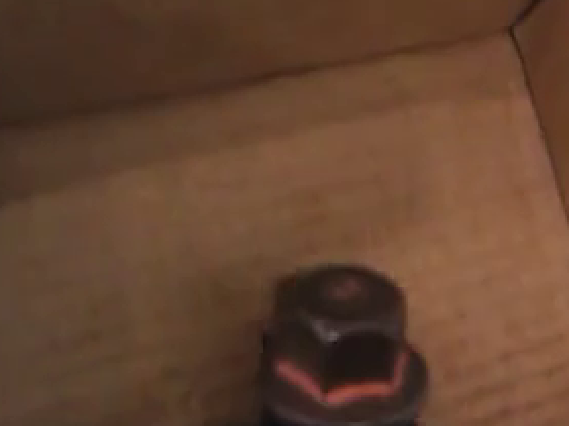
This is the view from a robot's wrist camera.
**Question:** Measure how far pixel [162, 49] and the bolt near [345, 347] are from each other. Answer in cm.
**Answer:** Between pixel [162, 49] and the bolt near [345, 347], the distance is 7.8cm.

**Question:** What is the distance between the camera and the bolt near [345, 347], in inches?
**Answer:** In this image, the depth of the bolt near [345, 347] is roughly 3.8in.

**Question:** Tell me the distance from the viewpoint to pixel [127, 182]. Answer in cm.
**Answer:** From the viewpoint of this photo, pixel [127, 182] is 16.9cm away.

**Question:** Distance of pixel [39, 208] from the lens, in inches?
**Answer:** Looking through the camera, pixel [39, 208] is about 6.5in away.

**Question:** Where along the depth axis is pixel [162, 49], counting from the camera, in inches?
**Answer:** The depth of pixel [162, 49] is 6.3in.

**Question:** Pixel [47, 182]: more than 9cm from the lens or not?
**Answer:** Yes.

